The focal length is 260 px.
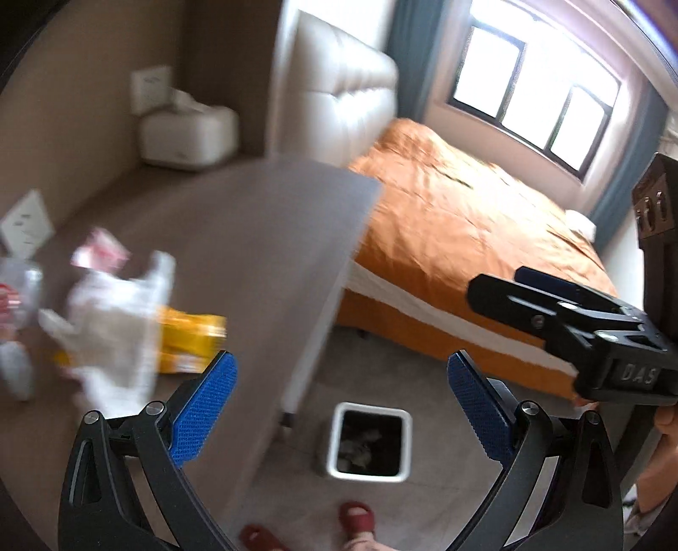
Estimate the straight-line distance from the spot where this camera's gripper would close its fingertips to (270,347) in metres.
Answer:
0.078

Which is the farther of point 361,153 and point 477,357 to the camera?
point 361,153

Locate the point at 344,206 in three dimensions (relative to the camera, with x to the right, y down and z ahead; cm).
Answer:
(0.7, -10.3, 33.4)

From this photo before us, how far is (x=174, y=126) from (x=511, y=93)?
8.500ft

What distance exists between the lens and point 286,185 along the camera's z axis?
0.347m

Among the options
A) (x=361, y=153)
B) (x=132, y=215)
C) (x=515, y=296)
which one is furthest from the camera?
(x=361, y=153)

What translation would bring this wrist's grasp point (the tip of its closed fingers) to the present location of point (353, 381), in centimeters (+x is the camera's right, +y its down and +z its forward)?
(5.6, 35.0, 85.3)

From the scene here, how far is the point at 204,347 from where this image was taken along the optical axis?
167mm

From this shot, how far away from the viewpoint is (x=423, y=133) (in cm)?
148.2

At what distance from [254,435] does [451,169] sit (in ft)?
5.225

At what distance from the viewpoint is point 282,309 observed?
21.2cm

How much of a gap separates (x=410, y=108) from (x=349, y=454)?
7.724 feet

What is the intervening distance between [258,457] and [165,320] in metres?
0.115

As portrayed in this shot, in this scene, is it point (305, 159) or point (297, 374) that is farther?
point (305, 159)

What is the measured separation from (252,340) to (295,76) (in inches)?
23.98

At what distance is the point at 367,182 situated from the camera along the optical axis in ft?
1.302

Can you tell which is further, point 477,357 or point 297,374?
point 477,357

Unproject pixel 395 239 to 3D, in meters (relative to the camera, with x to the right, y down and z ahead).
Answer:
(0.166, -0.133, 0.752)

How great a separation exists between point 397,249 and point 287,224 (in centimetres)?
50.1

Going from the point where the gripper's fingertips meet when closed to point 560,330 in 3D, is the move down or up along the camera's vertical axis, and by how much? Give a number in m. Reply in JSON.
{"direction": "up", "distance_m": 0.019}

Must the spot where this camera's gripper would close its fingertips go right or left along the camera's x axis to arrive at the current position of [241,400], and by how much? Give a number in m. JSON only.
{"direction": "left", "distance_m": 0.066}

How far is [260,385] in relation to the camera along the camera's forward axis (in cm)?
16.7

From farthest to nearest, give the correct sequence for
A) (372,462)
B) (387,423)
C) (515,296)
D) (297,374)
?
(387,423) → (372,462) → (297,374) → (515,296)

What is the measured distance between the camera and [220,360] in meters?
0.099

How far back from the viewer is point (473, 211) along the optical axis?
1.026 metres

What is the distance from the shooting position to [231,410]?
149mm

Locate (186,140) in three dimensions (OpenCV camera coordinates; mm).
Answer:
(-229, -216, 298)
